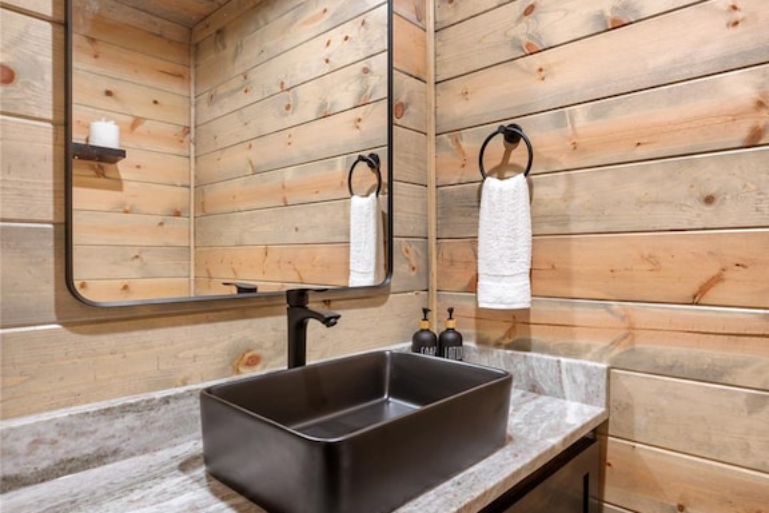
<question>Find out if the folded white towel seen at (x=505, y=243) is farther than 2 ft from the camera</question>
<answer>yes</answer>
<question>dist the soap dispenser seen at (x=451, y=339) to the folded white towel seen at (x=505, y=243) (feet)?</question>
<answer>1.1</answer>
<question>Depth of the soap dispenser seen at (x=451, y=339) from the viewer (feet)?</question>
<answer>5.6</answer>
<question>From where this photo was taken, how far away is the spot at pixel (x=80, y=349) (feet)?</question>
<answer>3.9</answer>
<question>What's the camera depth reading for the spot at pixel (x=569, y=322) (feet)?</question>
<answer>5.2</answer>
